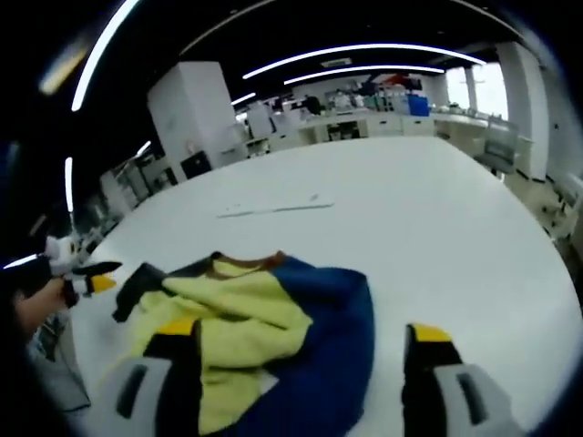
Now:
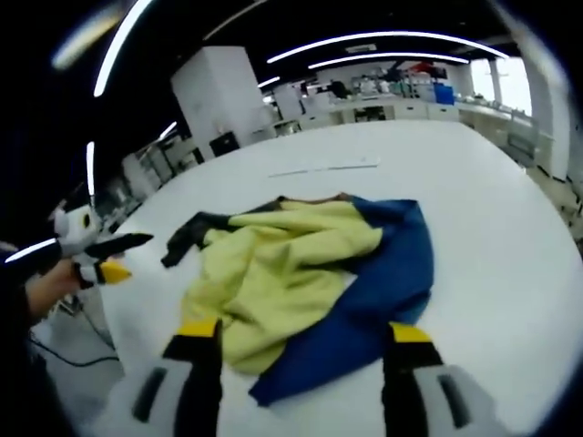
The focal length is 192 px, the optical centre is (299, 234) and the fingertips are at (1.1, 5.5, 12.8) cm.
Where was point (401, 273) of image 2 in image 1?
[327, 384]
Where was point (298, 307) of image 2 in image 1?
[212, 410]
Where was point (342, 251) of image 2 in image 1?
[250, 358]
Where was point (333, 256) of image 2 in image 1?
[241, 362]
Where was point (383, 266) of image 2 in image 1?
[309, 371]
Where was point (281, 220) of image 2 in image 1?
[203, 296]
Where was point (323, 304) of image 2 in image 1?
[234, 412]
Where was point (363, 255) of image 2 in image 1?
[283, 358]
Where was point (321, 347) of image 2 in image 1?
out of view
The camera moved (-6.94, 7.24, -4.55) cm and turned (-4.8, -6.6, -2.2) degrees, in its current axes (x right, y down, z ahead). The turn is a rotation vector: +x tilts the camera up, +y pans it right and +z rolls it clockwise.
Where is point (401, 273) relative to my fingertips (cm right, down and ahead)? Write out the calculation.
In image 1: (327, 384)
Lens distortion: too large to triangulate
Estimated depth ≈ 15.4 cm
Right of the camera ≈ 9.2 cm
Down from the camera ≈ 3.6 cm
From the fingertips = (right, down, depth) - fingertips = (9.2, 3.6, 15.4) - (1.1, 5.5, 12.8) = (8.1, -1.9, 2.6) cm
Is that point where the fingertips would close? no
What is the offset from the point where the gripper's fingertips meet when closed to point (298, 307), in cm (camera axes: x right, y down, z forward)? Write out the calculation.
In image 1: (212, 410)
Lens distortion: too large to triangulate
Estimated depth ≈ 16.9 cm
Right of the camera ≈ -0.1 cm
Down from the camera ≈ 6.8 cm
From the fingertips = (right, down, depth) - fingertips = (-0.1, 6.8, 16.9) - (1.1, 5.5, 12.8) = (-1.2, 1.3, 4.1) cm
Is that point where the fingertips would close? no
